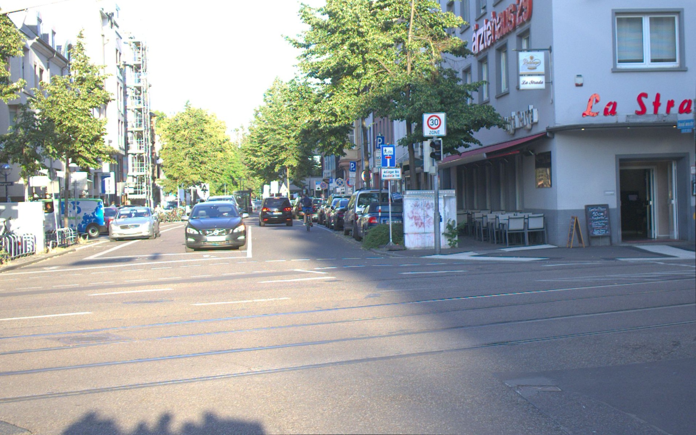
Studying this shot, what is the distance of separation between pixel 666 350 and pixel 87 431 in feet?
18.8

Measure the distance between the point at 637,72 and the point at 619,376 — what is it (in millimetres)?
25003

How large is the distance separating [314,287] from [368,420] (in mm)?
12216

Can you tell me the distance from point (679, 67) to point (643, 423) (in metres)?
27.6

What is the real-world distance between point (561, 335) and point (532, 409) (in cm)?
441

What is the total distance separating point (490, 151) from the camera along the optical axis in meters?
38.6

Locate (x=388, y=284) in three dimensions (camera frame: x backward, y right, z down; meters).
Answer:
(-20.52, 0.71, 1.17)

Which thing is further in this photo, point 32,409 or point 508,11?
point 508,11

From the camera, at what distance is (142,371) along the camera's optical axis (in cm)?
1056

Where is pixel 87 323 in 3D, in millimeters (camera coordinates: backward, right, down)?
(-14795, -3082, 1310)

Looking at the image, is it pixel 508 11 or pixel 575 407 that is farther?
pixel 508 11

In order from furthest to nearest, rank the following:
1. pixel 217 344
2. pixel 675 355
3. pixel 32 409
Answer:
pixel 217 344 > pixel 675 355 > pixel 32 409

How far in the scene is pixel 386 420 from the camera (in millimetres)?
8060

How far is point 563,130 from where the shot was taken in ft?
110

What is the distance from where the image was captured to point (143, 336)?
13507mm

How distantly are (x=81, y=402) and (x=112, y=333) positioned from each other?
4.93 m

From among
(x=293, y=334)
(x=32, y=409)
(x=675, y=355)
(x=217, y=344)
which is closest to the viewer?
(x=32, y=409)

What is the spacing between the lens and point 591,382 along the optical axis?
9.68 meters

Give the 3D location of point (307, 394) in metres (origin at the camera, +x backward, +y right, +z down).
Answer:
(-9.09, -0.28, 1.32)

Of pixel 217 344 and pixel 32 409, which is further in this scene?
pixel 217 344

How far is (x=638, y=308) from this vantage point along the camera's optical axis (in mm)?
15261

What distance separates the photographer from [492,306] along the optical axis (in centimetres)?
1609

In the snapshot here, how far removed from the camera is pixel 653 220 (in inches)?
1607
